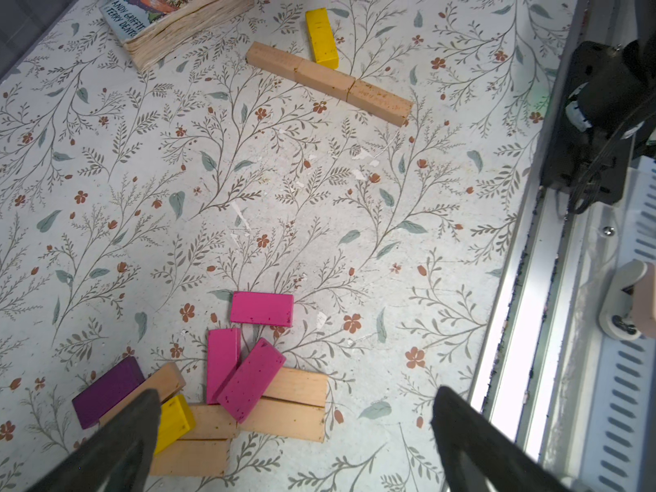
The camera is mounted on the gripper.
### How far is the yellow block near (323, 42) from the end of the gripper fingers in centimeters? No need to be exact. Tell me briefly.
Around 40 centimetres to the yellow block near (323, 42).

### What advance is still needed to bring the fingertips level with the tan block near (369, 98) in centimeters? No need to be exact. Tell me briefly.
31 centimetres more.

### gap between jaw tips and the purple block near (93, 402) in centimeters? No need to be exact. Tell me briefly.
Around 26 centimetres to the purple block near (93, 402).

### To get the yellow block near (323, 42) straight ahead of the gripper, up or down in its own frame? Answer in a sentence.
In the tool frame, the vertical direction toward the yellow block near (323, 42) is up.

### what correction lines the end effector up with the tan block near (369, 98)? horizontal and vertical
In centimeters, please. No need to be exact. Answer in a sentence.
Shift 9 centimetres to the right and 9 centimetres up.

